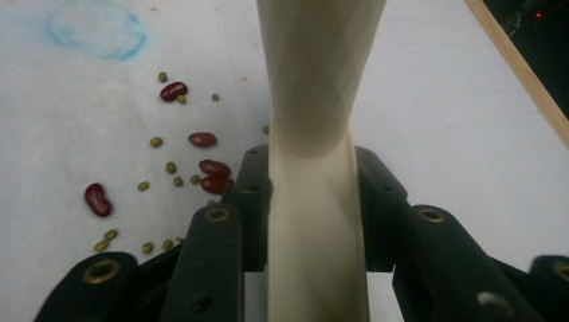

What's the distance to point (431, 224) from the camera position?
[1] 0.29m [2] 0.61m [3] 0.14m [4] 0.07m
4
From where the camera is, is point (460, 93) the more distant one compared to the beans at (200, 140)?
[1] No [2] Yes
2
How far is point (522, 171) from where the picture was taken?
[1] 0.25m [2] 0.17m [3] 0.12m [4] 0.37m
1
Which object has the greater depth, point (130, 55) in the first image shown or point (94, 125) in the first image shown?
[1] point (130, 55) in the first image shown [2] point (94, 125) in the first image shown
1
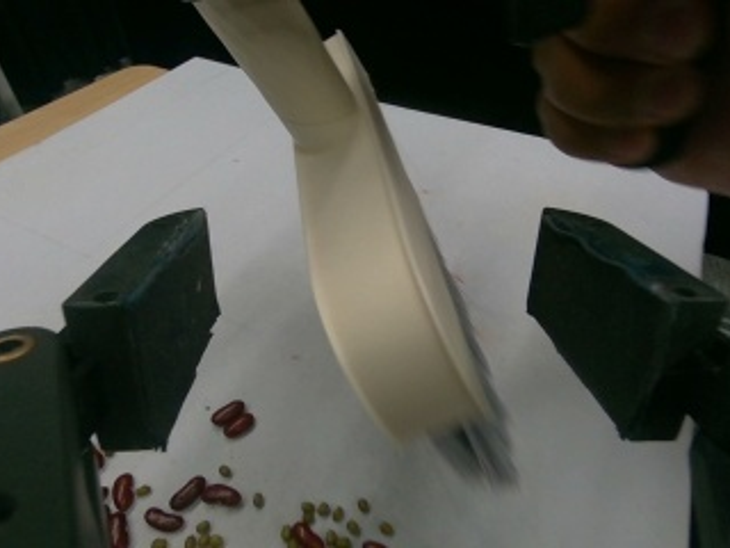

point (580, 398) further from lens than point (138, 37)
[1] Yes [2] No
2
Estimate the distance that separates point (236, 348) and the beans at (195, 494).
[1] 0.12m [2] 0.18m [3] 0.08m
3
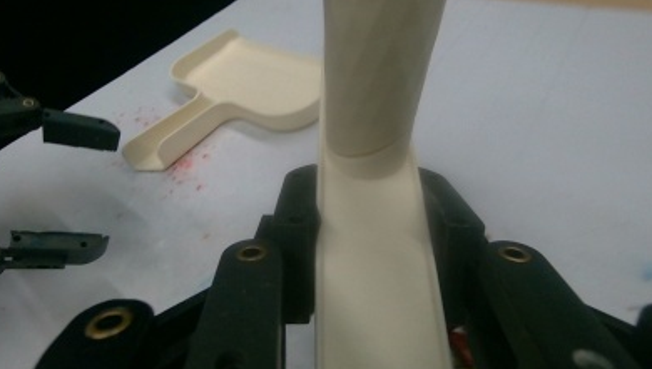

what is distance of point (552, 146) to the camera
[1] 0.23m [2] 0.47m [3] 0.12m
1
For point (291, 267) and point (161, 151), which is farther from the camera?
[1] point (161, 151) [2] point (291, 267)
1
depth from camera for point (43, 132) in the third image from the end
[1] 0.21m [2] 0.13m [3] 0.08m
2
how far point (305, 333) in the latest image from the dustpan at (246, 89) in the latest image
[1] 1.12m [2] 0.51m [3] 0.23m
3
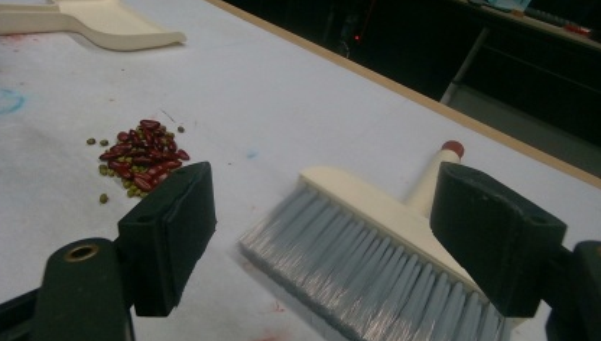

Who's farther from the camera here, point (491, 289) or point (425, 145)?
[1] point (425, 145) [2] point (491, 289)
1
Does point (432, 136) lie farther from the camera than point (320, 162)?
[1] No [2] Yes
2
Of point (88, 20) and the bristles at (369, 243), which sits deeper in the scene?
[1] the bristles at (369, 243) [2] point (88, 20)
2
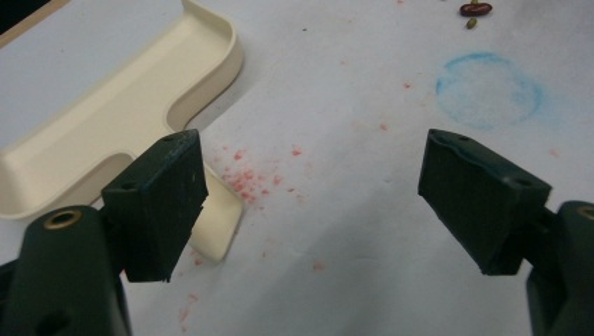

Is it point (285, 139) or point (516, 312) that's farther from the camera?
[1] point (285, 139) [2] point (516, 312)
1
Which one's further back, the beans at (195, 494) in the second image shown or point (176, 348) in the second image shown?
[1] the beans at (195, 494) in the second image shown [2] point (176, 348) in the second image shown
1
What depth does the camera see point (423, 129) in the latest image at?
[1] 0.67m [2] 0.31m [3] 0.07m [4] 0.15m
4
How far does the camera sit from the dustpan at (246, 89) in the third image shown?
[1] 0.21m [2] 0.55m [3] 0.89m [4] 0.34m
4
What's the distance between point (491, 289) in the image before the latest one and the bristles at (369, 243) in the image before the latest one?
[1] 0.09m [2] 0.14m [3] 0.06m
2
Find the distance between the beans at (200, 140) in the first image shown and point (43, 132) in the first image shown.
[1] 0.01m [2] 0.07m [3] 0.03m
2
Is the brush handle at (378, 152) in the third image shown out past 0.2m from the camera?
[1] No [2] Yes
1
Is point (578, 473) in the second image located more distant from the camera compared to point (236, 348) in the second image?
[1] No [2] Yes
1
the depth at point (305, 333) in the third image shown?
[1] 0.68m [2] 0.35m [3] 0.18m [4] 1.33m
3
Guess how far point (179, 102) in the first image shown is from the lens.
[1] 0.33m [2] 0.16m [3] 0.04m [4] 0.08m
2
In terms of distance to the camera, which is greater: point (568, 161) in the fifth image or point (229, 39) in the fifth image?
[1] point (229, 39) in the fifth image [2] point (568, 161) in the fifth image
1
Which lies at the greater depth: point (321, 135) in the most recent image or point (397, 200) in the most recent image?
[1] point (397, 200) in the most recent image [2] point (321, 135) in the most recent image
2
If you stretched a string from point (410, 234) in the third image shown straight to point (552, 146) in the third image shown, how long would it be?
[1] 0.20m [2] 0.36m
1
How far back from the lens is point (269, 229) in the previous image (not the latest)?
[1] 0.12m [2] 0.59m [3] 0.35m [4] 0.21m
4
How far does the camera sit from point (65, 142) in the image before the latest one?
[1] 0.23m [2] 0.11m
1
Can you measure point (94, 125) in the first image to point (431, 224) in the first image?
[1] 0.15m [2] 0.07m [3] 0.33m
1
